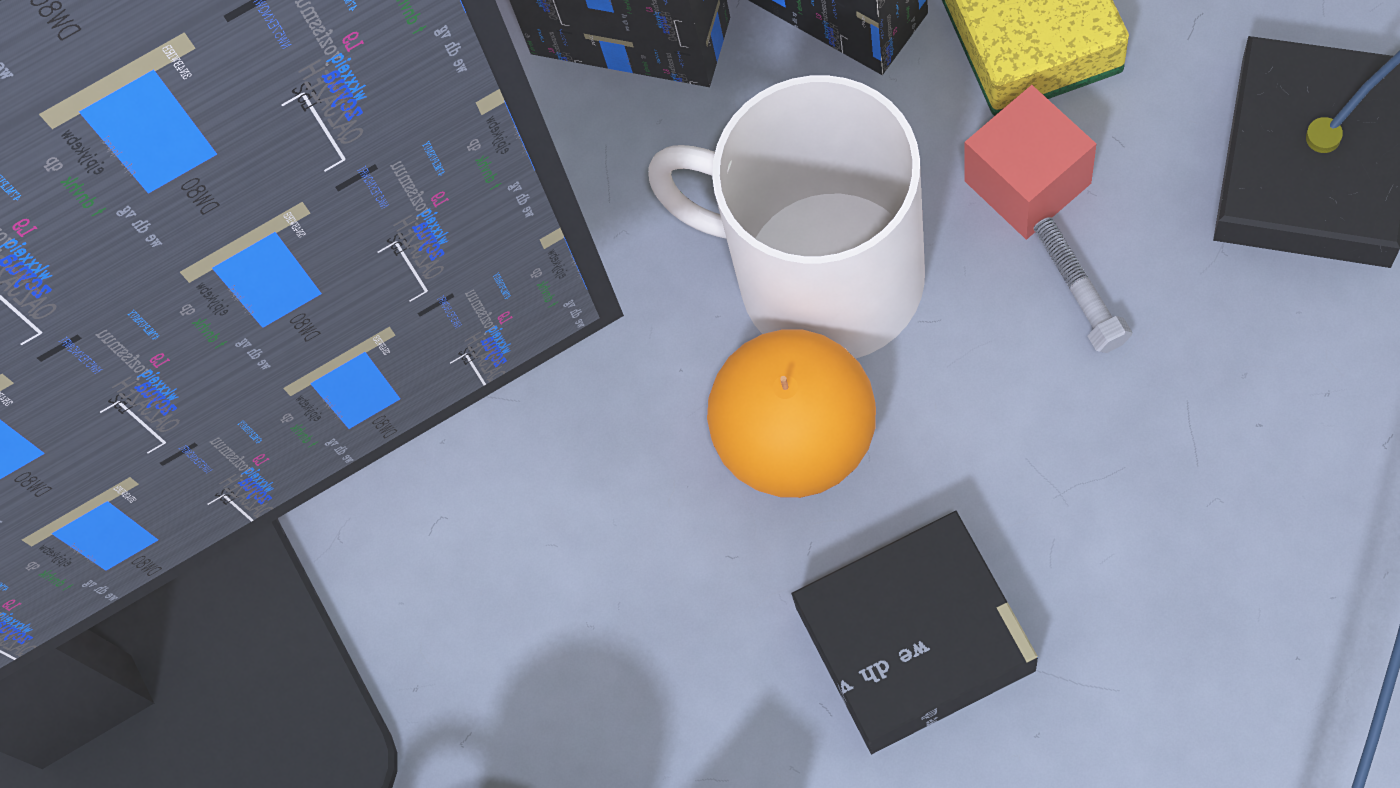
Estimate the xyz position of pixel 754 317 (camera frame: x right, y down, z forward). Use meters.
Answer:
(0.024, -0.034, 0.934)

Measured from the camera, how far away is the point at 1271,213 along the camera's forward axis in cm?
90.9

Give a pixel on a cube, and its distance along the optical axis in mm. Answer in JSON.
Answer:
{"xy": [1029, 161], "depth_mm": 914}

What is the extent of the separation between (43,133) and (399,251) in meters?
0.16

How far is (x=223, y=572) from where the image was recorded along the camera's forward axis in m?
0.93

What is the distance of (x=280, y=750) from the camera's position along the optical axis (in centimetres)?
89.6

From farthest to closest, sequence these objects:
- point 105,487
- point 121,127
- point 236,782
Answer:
1. point 236,782
2. point 105,487
3. point 121,127

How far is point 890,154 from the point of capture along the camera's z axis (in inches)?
35.13

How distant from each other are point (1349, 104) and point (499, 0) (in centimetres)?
40.0

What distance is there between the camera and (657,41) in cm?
96.0

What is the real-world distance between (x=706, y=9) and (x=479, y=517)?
0.25m

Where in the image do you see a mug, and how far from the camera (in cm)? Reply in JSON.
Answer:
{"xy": [814, 201], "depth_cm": 96.0}

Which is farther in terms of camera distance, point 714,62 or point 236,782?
point 714,62

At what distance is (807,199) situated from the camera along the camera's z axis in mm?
961

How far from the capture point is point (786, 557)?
90.9 centimetres

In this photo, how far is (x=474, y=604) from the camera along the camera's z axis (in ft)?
3.01

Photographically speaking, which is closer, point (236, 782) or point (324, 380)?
point (324, 380)

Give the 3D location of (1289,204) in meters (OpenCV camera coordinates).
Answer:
(0.255, -0.082, 0.909)

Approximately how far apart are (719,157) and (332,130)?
282 mm
